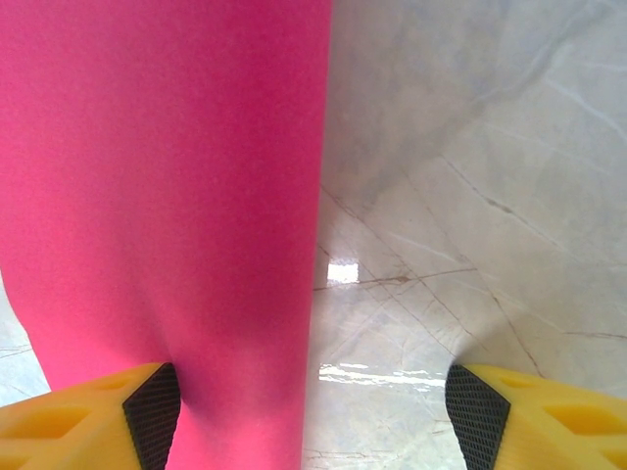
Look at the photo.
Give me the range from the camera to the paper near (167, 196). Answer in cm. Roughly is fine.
about 8 cm
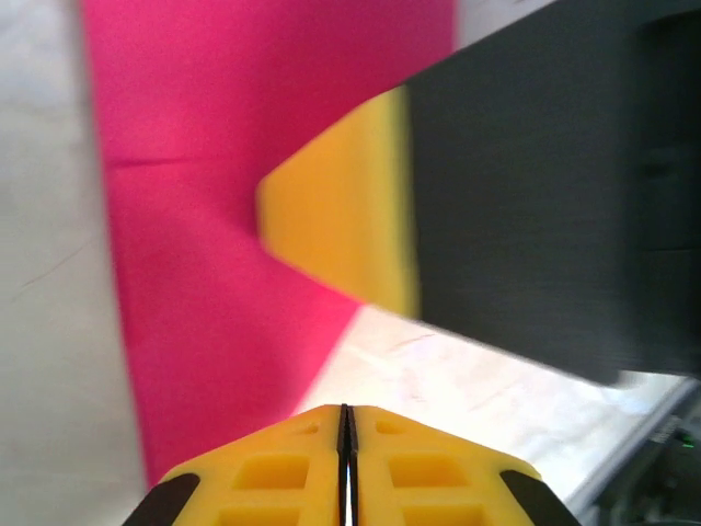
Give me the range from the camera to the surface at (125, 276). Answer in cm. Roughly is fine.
about 8 cm
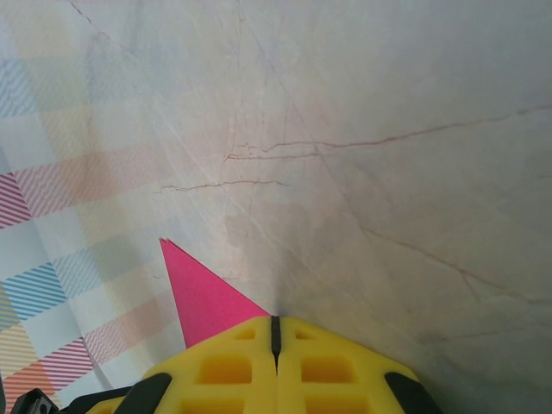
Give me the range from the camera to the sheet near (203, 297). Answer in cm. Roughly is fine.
about 13 cm
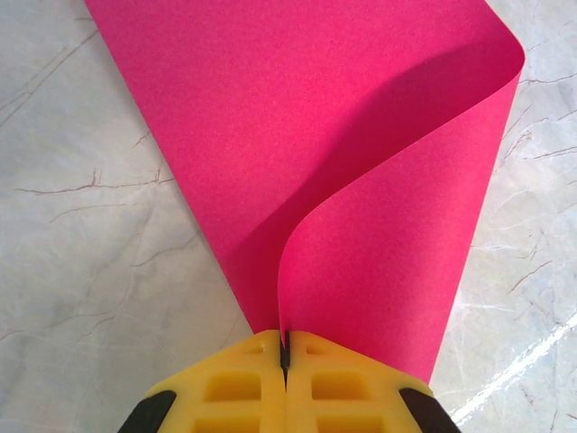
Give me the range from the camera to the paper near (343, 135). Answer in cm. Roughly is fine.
about 9 cm
